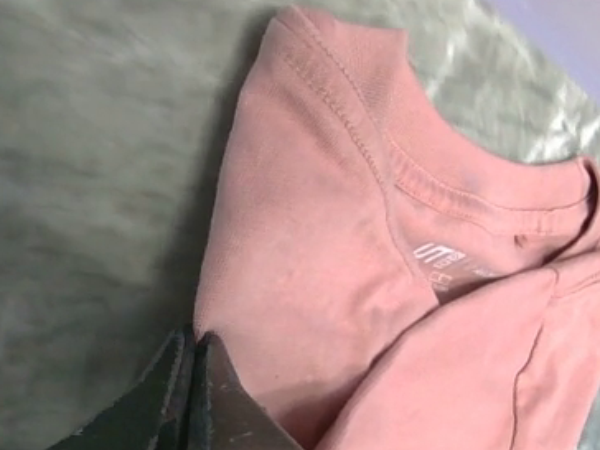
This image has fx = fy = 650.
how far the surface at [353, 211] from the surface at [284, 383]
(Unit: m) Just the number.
0.053
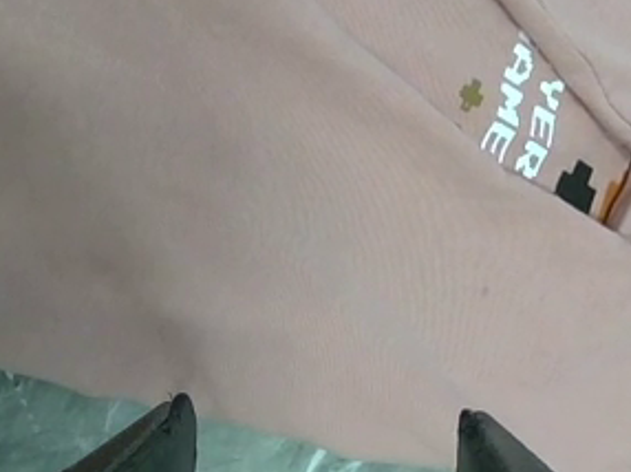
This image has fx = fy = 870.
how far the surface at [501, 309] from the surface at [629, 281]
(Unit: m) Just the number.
0.073
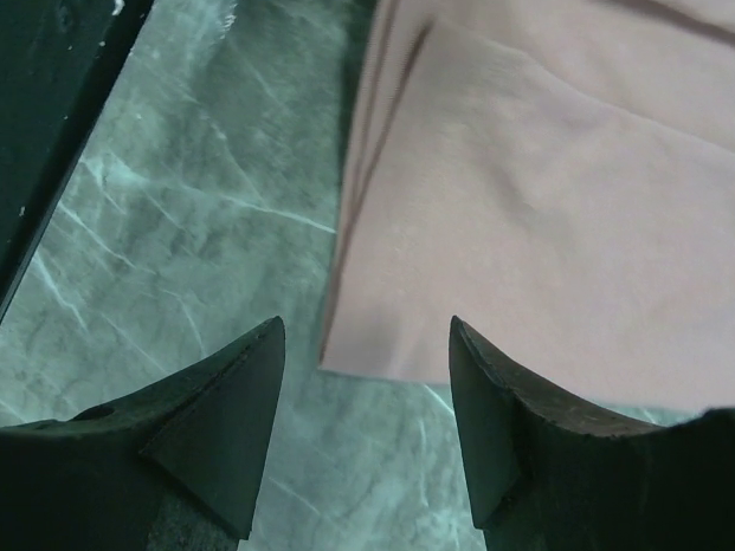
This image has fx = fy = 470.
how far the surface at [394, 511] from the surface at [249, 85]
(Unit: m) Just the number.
0.196
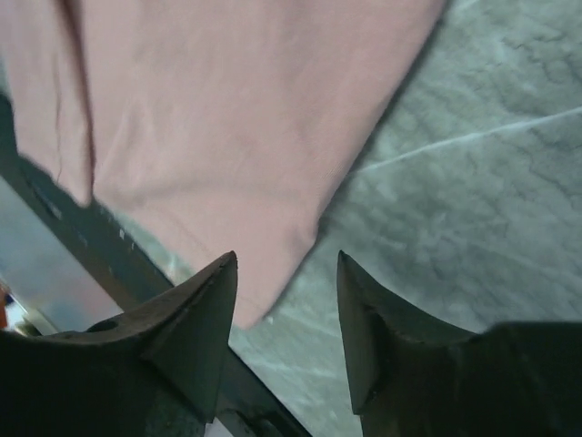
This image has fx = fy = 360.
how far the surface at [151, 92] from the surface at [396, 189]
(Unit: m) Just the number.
0.138
